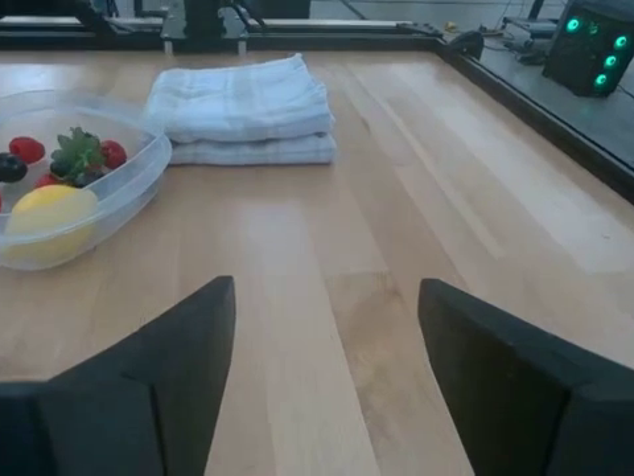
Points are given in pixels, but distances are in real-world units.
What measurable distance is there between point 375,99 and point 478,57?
0.238 meters

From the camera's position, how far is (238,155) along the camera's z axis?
0.370m

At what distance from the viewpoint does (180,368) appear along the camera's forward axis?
70 mm

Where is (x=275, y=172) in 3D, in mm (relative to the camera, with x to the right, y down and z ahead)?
(-37, -57, 375)

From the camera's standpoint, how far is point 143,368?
0.064 meters

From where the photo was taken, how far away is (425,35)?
0.679 metres

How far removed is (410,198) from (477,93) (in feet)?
0.906

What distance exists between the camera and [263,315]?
25.3 centimetres

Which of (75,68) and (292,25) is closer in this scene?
(75,68)

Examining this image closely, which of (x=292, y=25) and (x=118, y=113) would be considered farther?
(x=292, y=25)

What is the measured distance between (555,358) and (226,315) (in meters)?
0.063

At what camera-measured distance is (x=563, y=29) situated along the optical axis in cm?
257.9

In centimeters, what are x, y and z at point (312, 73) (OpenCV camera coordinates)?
(-0.7, -21.8, 56.9)

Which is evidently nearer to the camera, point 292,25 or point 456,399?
point 456,399

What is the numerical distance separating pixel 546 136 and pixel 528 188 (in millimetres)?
114

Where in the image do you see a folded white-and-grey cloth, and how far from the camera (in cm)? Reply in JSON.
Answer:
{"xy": [245, 109], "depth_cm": 37.7}

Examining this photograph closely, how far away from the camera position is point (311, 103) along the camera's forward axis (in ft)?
1.206

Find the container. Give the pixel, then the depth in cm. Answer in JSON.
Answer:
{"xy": [15, 179], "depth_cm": 31.6}

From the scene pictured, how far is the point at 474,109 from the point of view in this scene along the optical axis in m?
0.518
